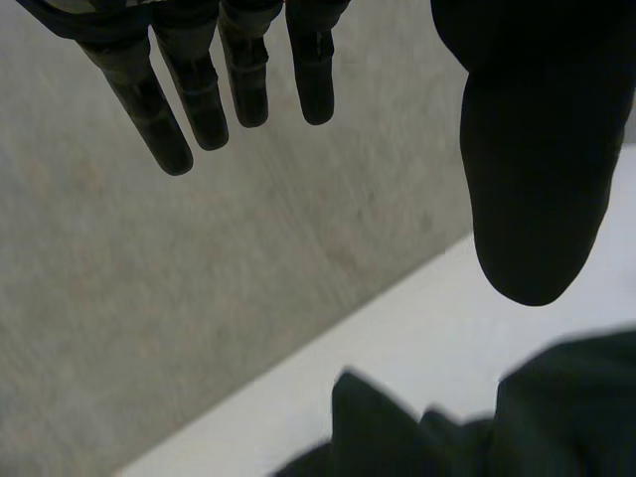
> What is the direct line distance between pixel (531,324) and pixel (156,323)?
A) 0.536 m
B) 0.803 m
A)
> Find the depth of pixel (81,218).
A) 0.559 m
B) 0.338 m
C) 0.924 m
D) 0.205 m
A)
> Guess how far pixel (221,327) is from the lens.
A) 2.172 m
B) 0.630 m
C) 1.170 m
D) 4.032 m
B)
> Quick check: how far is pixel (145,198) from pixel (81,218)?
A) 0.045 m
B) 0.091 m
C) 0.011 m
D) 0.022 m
B)
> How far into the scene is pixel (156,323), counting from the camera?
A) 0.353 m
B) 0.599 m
B)
